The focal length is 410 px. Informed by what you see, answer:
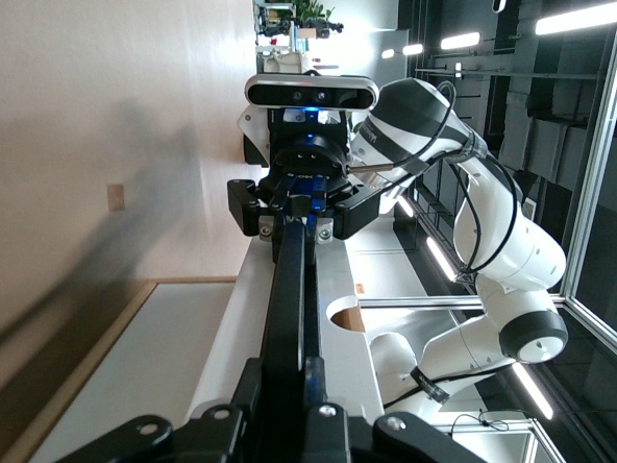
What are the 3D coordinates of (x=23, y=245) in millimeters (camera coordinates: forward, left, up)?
(232, 165, -8)

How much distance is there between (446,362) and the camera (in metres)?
0.767

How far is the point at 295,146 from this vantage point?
302mm

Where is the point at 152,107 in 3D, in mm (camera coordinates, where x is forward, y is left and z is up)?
(431, 167, 132)

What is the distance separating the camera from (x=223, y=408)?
0.400 ft

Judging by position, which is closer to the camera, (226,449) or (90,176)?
(226,449)

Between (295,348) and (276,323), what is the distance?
0.017m

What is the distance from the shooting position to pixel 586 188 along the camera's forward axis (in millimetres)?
1373

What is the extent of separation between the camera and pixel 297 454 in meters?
0.133

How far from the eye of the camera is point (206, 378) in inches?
6.87

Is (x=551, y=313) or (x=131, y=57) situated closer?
(x=131, y=57)

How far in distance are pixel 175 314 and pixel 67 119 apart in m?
0.176

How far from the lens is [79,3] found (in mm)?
293

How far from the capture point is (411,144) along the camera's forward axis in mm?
466

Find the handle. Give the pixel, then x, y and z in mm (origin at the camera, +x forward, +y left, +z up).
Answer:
(290,288), at (190, 9, -27)

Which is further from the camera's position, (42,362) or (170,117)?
(170,117)

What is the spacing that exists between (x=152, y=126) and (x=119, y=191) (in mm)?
109

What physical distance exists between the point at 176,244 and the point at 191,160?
137 mm
